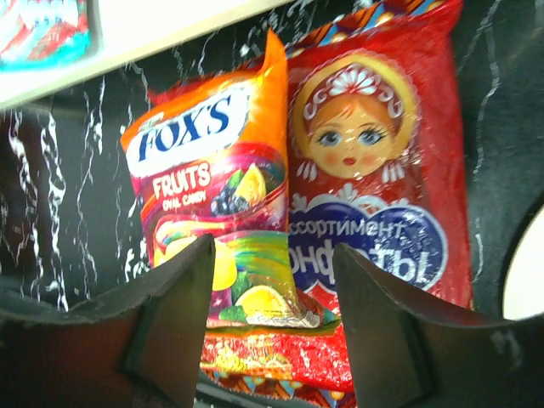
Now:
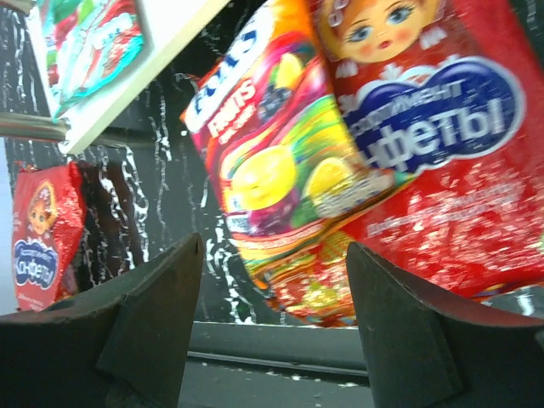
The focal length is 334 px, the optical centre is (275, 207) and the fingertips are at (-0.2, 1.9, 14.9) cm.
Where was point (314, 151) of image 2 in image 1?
[257, 272]
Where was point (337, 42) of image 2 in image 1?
[305, 137]
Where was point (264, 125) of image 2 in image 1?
[213, 218]
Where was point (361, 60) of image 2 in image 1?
[323, 168]
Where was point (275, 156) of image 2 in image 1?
[218, 252]
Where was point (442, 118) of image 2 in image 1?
[379, 254]
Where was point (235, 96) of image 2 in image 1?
[188, 172]
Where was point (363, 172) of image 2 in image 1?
[295, 314]
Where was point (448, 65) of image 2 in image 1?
[398, 206]
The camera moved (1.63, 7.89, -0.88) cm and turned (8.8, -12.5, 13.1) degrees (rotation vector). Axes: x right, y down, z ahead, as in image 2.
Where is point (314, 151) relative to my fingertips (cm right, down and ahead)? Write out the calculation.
Same point in image 1: (257, 272)
Lens distortion: small
Without the rotation = (257, 272) rotated by (-8.8, 12.5, -13.1) degrees = (353, 323)
Disparity in y = 323 − 151 = 172 px
Pixels from centre = 323 − 207 = 116 px
Depth = (focal length × move down − pixels from centre × move ahead) ÷ disparity = (334 × 7.89 − 116 × (-0.88)) ÷ 172 = (2635.26 − (-102.08)) ÷ 172 = 2737.34 ÷ 172 = 15.9 cm
Right of the camera = (x − centre x) × depth ÷ focal length = (314 − 275) × 15.9 ÷ 334 = 1.9 cm
Down from the camera = (y − centre y) × depth ÷ focal length = (151 − 207) × 15.9 ÷ 334 = -2.7 cm
Offset = (right, down, depth) − fingertips = (1.9, -2.7, 15.9) − (-0.2, 1.9, 14.9) = (2.1, -4.6, 1.0) cm
Is that point where the fingertips would close? no
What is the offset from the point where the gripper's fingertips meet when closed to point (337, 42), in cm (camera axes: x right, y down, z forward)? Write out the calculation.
Same point in image 1: (305, 137)
Lens distortion: small
Without the rotation = (305, 137) rotated by (-8.8, 12.5, -13.1) degrees = (368, 174)
Disparity in y = 174 − 42 = 132 px
Pixels from centre = 174 − 207 = -33 px
Depth = (focal length × move down − pixels from centre × move ahead) ÷ disparity = (334 × 7.89 − (-33) × (-0.88)) ÷ 132 = (2635.26 − 29.04) ÷ 132 = 2606.22 ÷ 132 = 19.7 cm
Right of the camera = (x − centre x) × depth ÷ focal length = (337 − 275) × 19.7 ÷ 334 = 3.7 cm
Down from the camera = (y − centre y) × depth ÷ focal length = (42 − 207) × 19.7 ÷ 334 = -9.7 cm
Offset = (right, down, depth) − fingertips = (3.7, -9.7, 19.7) − (-0.2, 1.9, 14.9) = (3.9, -11.6, 4.8) cm
Is that point where the fingertips would close? no
